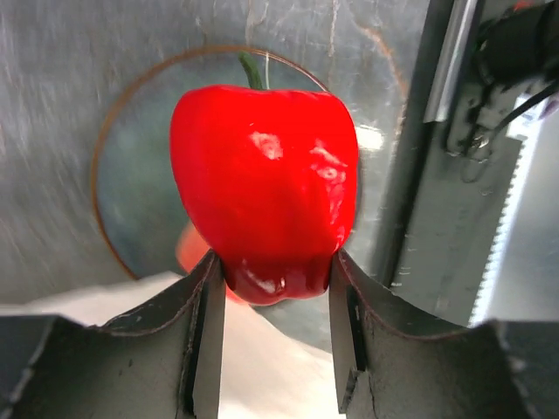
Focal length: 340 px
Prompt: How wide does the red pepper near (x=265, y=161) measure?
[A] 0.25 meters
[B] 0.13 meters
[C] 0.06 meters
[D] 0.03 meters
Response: C

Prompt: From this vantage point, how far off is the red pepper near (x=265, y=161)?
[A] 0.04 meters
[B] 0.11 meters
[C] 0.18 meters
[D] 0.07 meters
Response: B

